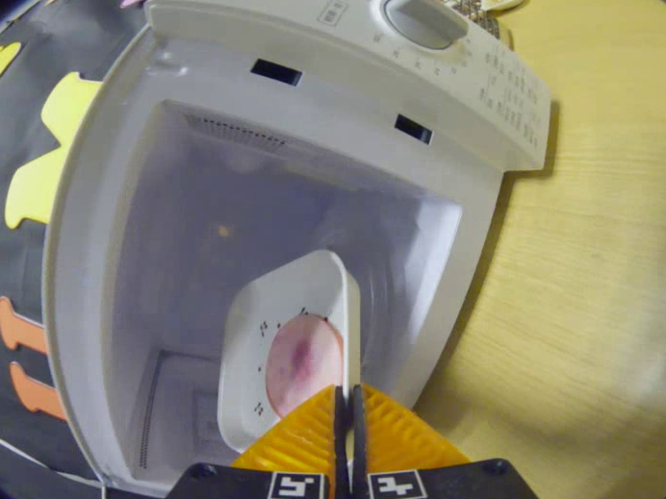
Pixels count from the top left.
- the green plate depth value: not in frame
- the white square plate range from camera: 19.7 centimeters
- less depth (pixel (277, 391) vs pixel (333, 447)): pixel (333, 447)
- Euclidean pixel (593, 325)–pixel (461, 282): 9.1 centimeters
